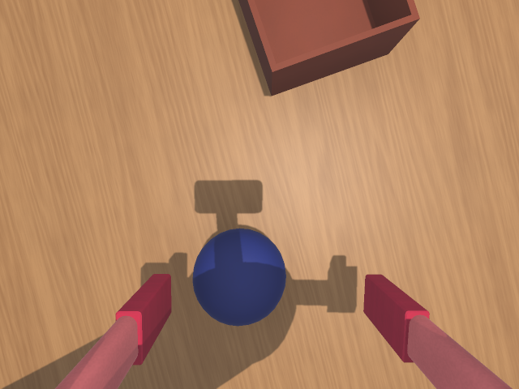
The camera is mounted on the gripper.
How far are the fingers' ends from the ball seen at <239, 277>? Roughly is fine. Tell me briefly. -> The gap is 2 cm.
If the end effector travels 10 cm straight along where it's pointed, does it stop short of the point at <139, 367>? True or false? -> false
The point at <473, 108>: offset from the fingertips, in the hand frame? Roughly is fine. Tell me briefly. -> I'd say 15 cm to the right, 11 cm up and 5 cm forward.
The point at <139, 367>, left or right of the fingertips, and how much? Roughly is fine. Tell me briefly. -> Estimate: 9 cm to the left.
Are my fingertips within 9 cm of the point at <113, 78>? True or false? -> false
